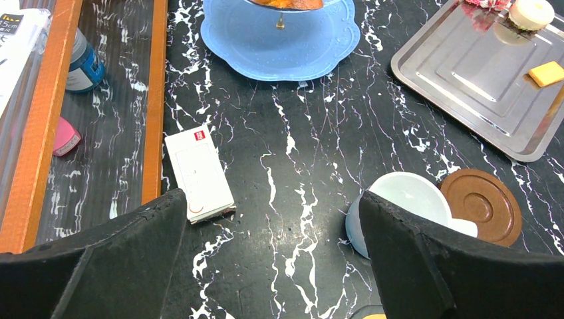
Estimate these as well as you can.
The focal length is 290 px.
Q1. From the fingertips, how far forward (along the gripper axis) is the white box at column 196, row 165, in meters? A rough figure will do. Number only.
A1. 0.13

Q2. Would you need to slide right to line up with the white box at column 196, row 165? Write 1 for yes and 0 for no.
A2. 0

